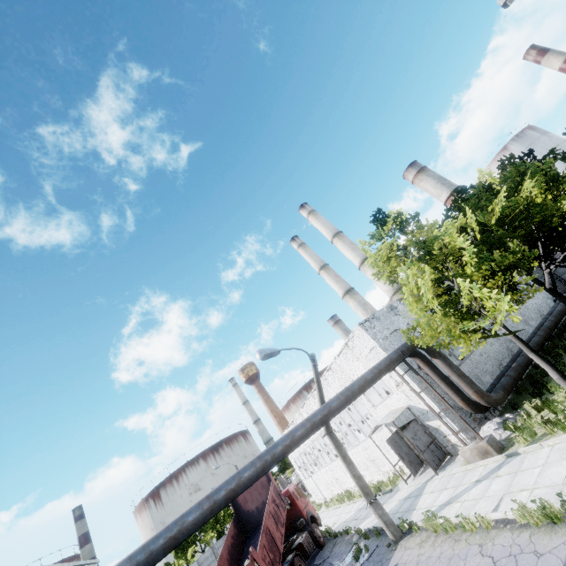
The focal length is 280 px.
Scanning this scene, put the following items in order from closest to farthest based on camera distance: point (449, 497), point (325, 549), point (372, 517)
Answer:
1. point (449, 497)
2. point (372, 517)
3. point (325, 549)

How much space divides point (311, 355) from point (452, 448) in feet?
32.0

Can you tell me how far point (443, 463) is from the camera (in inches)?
579

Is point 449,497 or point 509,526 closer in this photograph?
point 509,526

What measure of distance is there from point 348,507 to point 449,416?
13043 mm

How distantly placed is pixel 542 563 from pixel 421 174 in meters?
84.8

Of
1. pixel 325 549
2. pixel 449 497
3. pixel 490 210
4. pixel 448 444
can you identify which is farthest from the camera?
pixel 325 549

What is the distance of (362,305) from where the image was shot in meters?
43.6

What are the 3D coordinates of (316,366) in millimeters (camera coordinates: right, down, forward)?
(1400, 3528, 11945)

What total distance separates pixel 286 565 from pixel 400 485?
25.6 feet

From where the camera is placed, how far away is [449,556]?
822cm

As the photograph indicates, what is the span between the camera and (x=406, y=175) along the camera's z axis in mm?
79312

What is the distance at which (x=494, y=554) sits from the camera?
705 cm

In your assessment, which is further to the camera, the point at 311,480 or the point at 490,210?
the point at 311,480

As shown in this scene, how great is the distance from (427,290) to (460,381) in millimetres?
5264

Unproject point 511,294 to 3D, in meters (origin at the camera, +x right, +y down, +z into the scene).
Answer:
(8.13, 0.42, 10.06)

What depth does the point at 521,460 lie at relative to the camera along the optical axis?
970 centimetres

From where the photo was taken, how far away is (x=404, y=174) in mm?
79688

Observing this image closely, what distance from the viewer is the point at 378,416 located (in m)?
18.5

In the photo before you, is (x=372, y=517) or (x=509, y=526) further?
(x=372, y=517)

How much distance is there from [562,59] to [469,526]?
320ft

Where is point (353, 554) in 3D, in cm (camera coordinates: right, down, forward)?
(328, 1269, 1321)

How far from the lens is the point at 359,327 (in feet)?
56.2
